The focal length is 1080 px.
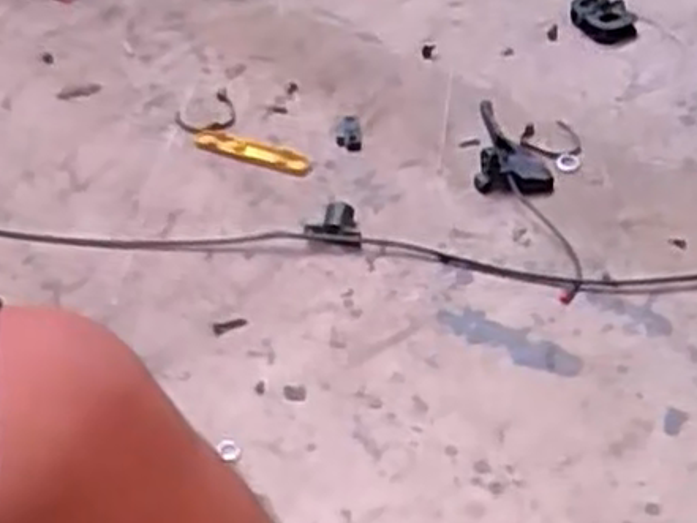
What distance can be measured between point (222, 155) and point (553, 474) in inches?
21.60

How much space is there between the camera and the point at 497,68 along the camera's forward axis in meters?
1.326

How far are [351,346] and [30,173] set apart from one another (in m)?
0.475

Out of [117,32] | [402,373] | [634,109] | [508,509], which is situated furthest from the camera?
[117,32]

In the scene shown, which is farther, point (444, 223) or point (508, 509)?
point (444, 223)

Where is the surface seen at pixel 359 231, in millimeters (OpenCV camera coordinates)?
(12, -33, 1170)

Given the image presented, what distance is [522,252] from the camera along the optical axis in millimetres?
1149

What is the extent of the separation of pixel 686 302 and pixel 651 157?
0.718 feet

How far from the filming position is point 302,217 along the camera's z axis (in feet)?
3.944

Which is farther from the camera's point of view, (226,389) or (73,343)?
(226,389)

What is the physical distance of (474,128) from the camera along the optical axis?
1263 millimetres

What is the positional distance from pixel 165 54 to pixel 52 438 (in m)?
1.078

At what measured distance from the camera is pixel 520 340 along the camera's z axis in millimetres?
1067

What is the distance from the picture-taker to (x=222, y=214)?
1222 mm

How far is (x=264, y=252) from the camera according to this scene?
3.861ft

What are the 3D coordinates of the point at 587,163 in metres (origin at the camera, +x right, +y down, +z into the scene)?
(0.267, -0.110, 1.213)

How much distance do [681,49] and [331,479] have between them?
727 millimetres

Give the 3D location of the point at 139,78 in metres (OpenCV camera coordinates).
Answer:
(-0.267, -0.235, 1.372)

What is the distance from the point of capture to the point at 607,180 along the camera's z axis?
120.4 centimetres

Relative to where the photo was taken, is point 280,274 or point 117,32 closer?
point 280,274

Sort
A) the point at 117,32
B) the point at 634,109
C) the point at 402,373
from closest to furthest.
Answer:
1. the point at 402,373
2. the point at 634,109
3. the point at 117,32

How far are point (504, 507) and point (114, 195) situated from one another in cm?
57.7

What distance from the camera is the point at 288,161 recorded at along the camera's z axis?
4.120 ft
